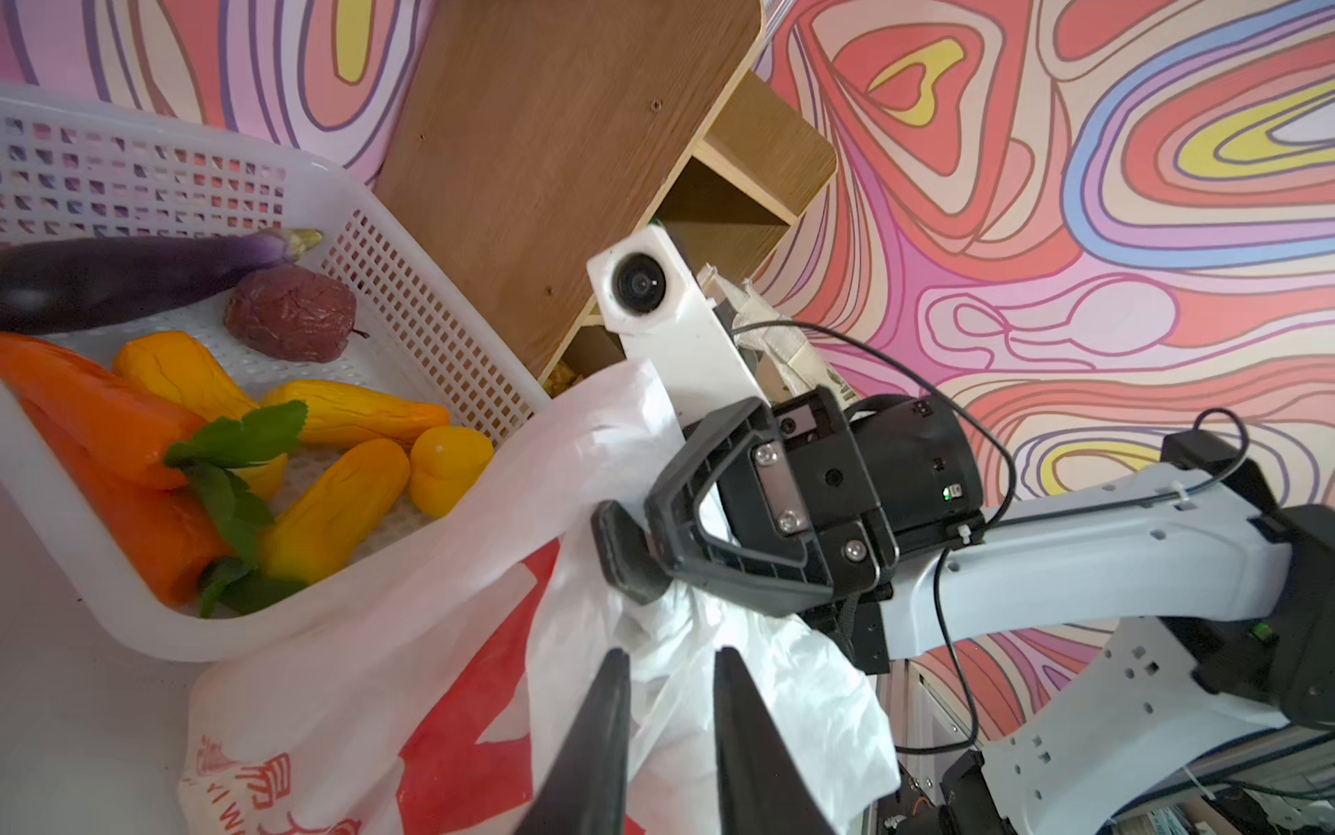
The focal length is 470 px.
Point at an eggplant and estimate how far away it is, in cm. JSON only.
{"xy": [131, 272], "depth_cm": 30.4}
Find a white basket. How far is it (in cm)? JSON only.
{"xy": [404, 289], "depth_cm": 41.8}
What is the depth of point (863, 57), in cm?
62.6
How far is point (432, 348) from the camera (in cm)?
41.5
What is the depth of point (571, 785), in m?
0.061
